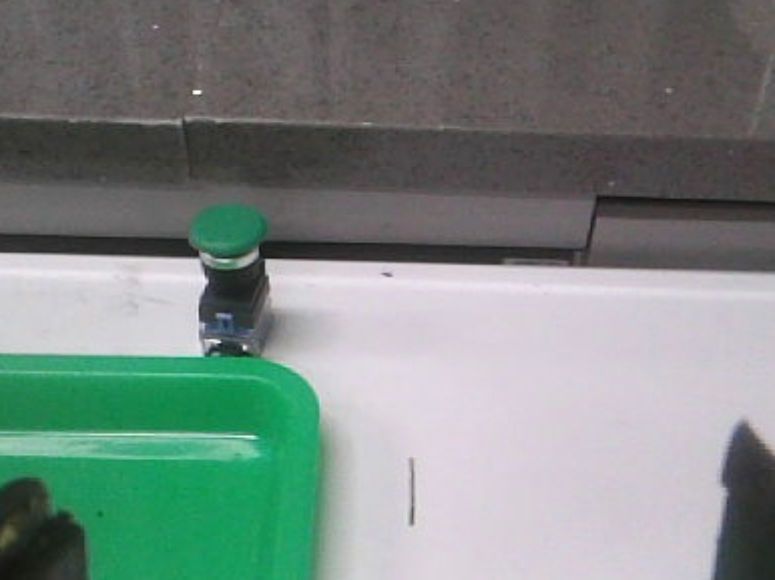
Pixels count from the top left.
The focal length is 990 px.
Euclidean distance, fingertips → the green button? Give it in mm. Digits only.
374
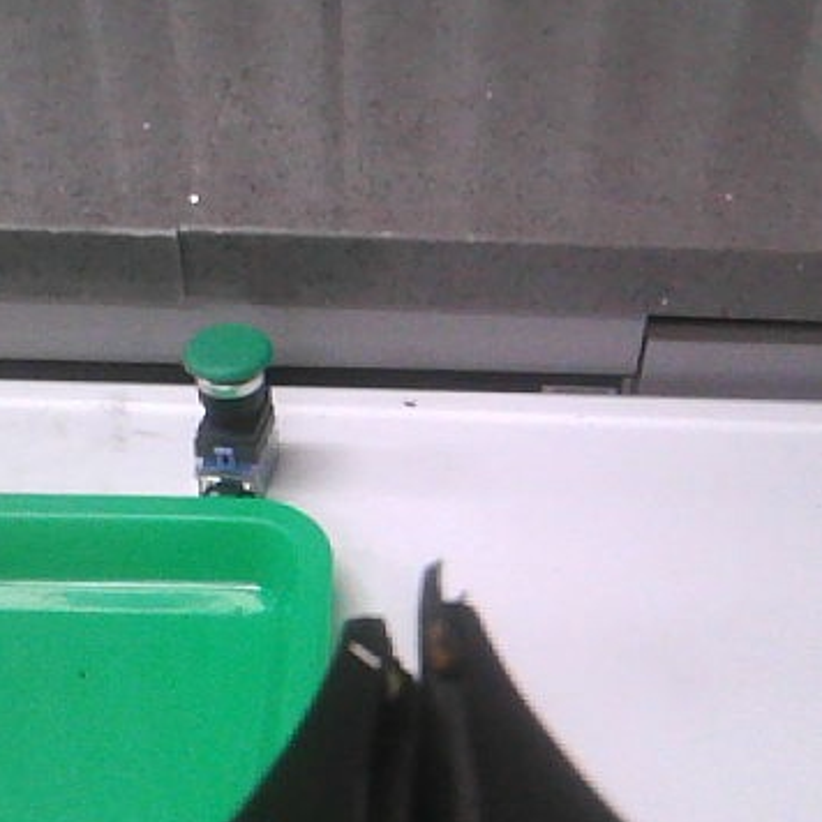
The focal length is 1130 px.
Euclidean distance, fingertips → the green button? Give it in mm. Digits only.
377
